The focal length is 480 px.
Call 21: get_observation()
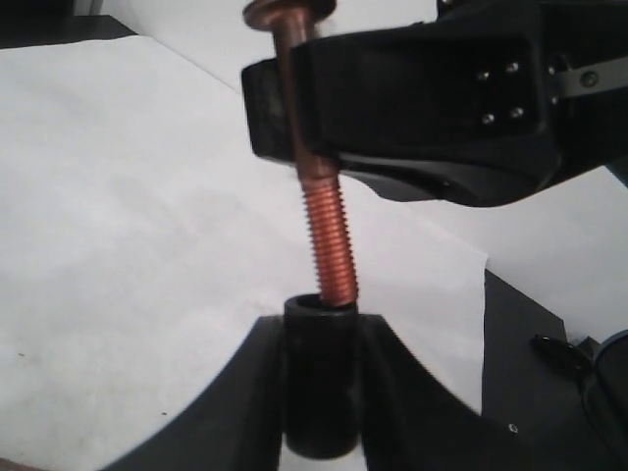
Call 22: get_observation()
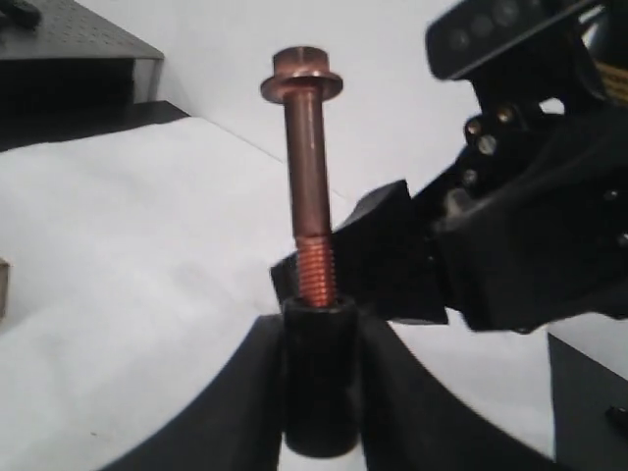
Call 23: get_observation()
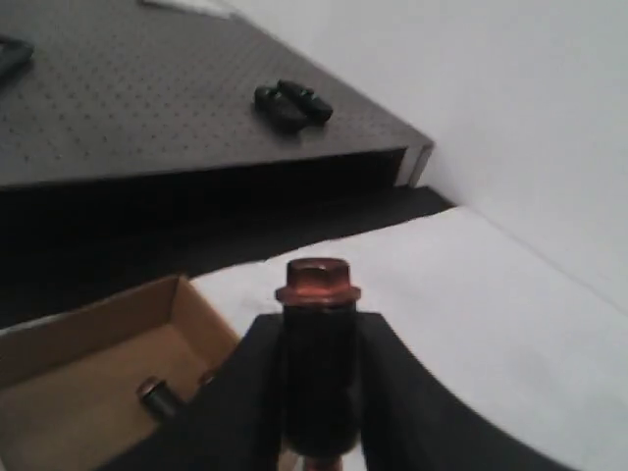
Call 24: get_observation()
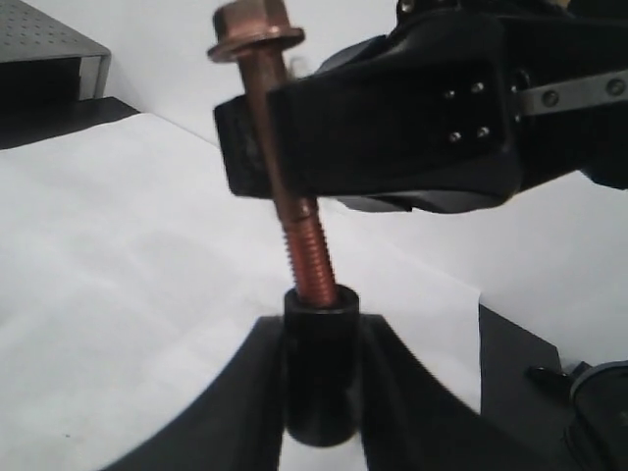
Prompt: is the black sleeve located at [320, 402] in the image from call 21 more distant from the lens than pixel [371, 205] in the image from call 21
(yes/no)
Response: No.

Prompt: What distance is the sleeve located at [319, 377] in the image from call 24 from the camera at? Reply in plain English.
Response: From the lens, the sleeve located at [319, 377] in the image from call 24 is about 10 cm away.

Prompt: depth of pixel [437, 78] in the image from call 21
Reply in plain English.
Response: Seen from the camera, pixel [437, 78] in the image from call 21 lies at a depth of 11 cm.

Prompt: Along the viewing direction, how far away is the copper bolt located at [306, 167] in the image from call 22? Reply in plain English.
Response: The depth at the copper bolt located at [306, 167] in the image from call 22 is 11 cm.

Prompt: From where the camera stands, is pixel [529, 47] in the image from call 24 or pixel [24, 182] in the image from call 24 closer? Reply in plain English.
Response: Of pixel [529, 47] in the image from call 24 and pixel [24, 182] in the image from call 24, the one in front from the camera's view is pixel [529, 47] in the image from call 24.

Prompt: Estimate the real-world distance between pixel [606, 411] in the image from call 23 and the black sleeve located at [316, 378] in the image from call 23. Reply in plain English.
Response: The vector from pixel [606, 411] in the image from call 23 to the black sleeve located at [316, 378] in the image from call 23 has a length of 34 cm.

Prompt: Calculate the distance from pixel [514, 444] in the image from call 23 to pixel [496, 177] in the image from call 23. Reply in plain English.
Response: Going straight from pixel [514, 444] in the image from call 23 to pixel [496, 177] in the image from call 23 covers 55 cm.

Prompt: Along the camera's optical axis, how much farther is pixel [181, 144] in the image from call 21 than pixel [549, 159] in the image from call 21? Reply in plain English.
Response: The distance from the camera to pixel [181, 144] in the image from call 21 minus the distance to pixel [549, 159] in the image from call 21 comes out to 39 cm.

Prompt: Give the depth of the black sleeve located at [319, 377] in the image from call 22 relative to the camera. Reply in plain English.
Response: The distance from the camera to the black sleeve located at [319, 377] in the image from call 22 comes out to 10 cm.

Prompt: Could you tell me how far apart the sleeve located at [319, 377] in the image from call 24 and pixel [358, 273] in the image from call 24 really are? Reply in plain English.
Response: Between the sleeve located at [319, 377] in the image from call 24 and pixel [358, 273] in the image from call 24, the distance is 50 cm.

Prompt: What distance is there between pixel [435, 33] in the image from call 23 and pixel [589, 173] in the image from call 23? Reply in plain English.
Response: Going straight from pixel [435, 33] in the image from call 23 to pixel [589, 173] in the image from call 23 covers 25 cm.

